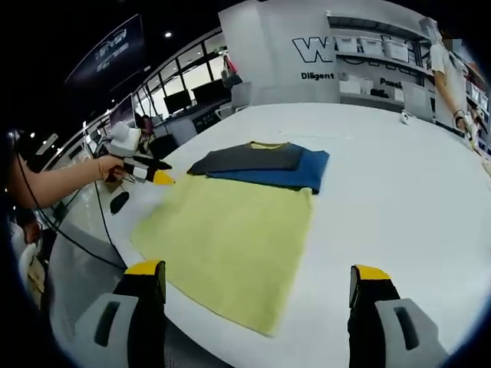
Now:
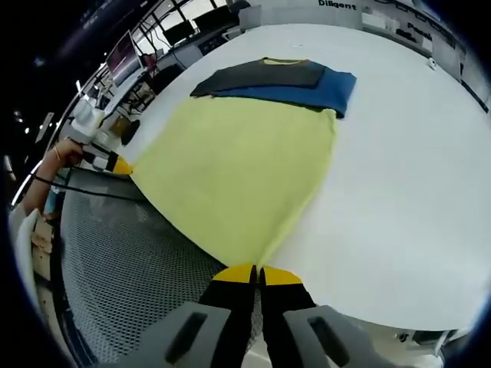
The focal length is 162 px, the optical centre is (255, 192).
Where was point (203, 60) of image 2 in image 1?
[197, 139]
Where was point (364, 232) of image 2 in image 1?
[331, 317]
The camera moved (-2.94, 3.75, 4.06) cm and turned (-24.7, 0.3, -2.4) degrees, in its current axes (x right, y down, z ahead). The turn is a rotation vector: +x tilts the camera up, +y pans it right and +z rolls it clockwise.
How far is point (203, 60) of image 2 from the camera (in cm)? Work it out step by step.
Same point in image 1: (197, 139)
Lens distortion: too large to triangulate
Estimated depth: about 48.5 cm
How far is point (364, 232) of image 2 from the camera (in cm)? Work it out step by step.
Same point in image 1: (331, 317)
Lens distortion: too large to triangulate
Estimated depth: about 12.9 cm
